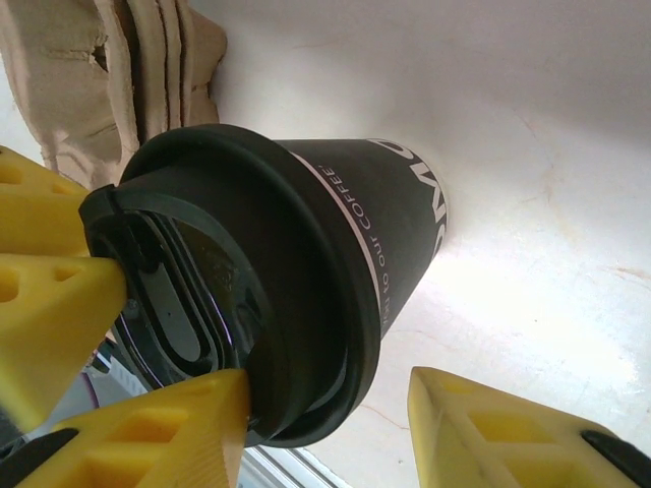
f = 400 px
Is the surface at x=31, y=296 less than 4 centimetres out from the lens?
No
Check whether the surface at x=504, y=397 lies at a greater depth than the surface at x=127, y=346.
No
Please give distance of the surface at x=247, y=187 from the surface at x=401, y=40. I need it in cm. Reply in plain English.
Somewhere around 11.7 centimetres.
Estimate how far the surface at x=127, y=346 lies from the surface at x=504, y=397 in the physical scene. I need it in cm. Reply in plain English.
Around 10.2 centimetres, point to point.
Is the surface at x=401, y=40 nearer to the point the photo was taken from than the surface at x=247, y=187?
No
Say the depth of the surface at x=418, y=307. I need it in cm. Reply in plain English.
19.9 centimetres.
